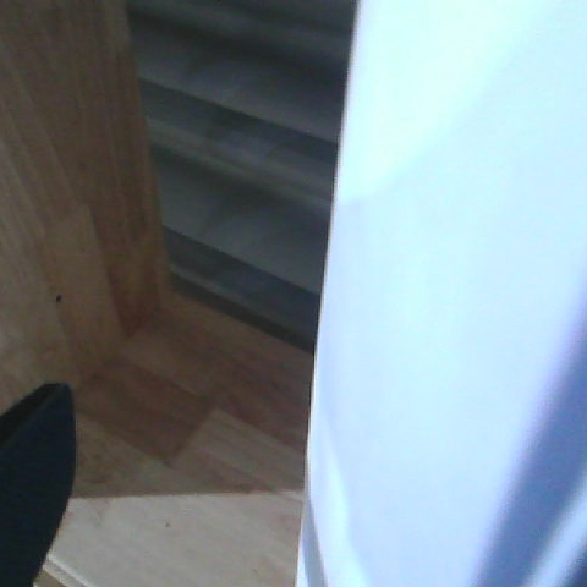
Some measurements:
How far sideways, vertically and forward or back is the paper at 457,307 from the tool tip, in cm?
right: 2.3 centimeters; up: 4.1 centimeters; back: 3.5 centimeters
